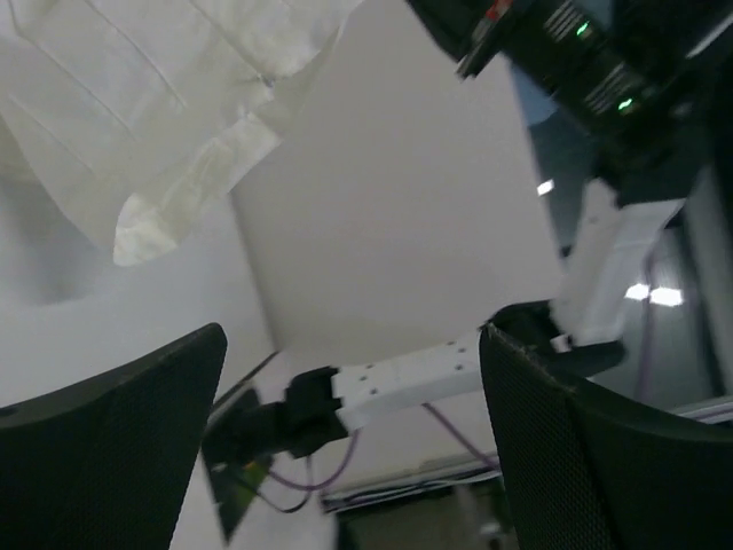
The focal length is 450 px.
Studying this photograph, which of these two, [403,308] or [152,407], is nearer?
[152,407]

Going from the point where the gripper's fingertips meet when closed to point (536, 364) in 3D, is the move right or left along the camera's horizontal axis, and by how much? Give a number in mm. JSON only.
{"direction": "right", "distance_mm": 46}

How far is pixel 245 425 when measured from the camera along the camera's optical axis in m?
0.544

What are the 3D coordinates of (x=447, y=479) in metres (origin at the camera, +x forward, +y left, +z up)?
(0.842, -0.152, -0.376)

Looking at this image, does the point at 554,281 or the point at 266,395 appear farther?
the point at 554,281

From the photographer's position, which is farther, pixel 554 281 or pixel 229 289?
pixel 554 281

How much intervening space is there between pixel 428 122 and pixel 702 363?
211.4 centimetres

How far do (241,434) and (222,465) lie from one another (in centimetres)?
4.6

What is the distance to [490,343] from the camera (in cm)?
13.1

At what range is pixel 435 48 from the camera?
2.595 ft

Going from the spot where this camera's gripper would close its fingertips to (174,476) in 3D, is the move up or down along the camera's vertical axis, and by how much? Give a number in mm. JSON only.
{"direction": "down", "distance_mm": 32}

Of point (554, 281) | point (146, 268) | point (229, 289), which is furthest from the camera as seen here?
point (554, 281)

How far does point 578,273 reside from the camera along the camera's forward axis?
0.461 m

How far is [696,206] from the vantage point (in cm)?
208.5

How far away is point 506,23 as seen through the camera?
0.991ft

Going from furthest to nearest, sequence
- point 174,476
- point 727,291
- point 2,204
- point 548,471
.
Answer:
point 727,291 → point 2,204 → point 174,476 → point 548,471

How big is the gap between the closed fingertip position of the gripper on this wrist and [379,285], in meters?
0.681

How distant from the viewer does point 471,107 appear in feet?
2.603

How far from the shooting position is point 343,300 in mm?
837

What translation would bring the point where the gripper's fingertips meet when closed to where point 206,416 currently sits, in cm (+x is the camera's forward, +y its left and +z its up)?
(-1.7, 4.1, -2.4)

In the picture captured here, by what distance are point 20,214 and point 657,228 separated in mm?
518

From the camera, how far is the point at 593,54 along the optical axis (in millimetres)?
311

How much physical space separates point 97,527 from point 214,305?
0.561 metres

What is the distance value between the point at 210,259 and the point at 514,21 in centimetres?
49.2

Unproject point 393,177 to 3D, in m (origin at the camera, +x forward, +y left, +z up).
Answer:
(0.813, -0.048, 0.184)

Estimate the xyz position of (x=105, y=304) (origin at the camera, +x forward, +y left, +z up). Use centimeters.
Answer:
(39.3, 23.0, -2.2)
